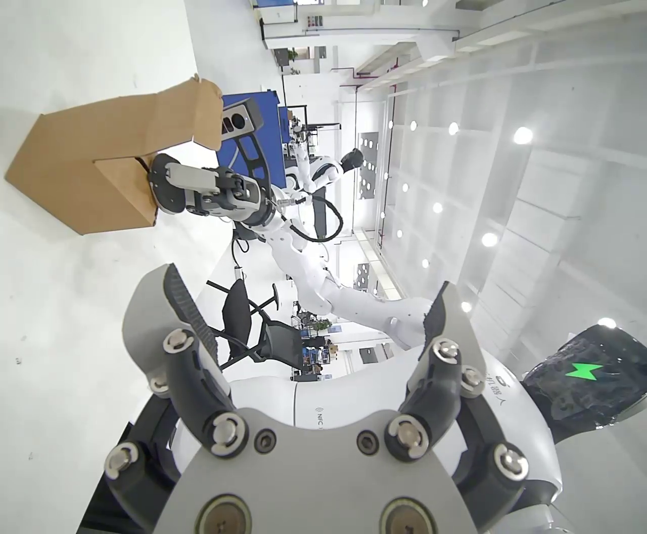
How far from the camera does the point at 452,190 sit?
4.605 m

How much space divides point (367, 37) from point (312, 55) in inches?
72.34

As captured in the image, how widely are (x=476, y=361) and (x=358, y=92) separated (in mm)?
7288

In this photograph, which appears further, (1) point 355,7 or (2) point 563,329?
(1) point 355,7

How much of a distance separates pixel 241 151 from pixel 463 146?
521.5 centimetres

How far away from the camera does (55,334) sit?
0.202 meters

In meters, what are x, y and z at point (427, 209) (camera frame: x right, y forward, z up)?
(2.493, 5.305, 1.419)

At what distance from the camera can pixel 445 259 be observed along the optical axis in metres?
4.981

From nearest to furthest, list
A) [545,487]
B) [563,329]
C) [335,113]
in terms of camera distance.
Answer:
[545,487]
[563,329]
[335,113]

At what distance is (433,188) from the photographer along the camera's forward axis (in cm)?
505.6

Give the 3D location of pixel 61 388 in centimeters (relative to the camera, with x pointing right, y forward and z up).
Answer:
(-23.1, 20.1, -10.4)

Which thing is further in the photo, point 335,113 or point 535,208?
point 335,113

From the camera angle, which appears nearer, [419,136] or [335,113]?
[419,136]

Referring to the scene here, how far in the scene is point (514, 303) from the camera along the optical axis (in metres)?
3.829

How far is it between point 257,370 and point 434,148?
5350 mm

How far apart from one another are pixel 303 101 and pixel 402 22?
259.4 cm

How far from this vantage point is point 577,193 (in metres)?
2.832

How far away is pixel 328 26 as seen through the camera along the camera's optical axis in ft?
14.042

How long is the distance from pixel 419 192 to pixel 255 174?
19.472ft

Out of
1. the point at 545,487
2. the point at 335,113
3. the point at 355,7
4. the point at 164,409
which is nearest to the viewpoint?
the point at 164,409

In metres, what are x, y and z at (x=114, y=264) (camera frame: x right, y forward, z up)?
(-0.241, 0.281, 0.010)

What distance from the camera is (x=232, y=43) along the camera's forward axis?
3.260 metres

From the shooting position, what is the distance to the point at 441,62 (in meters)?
4.412
